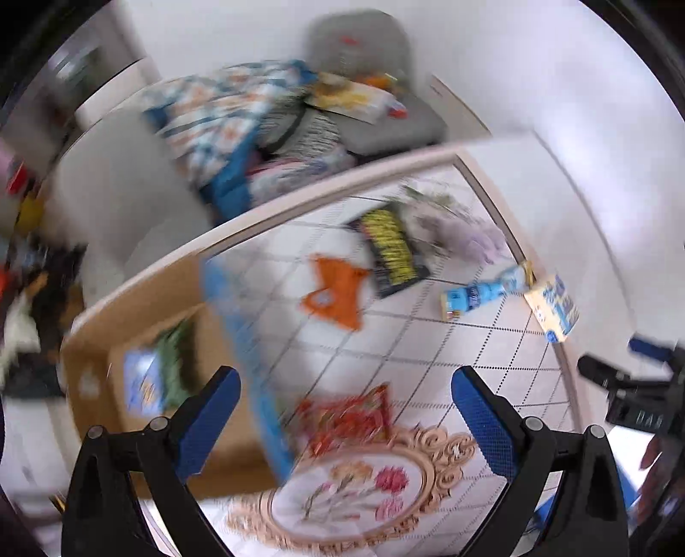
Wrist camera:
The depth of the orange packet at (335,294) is 11.2 in.
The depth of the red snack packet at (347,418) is 10.8 in.
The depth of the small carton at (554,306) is 11.0 in.
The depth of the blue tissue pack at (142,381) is 10.8 in.
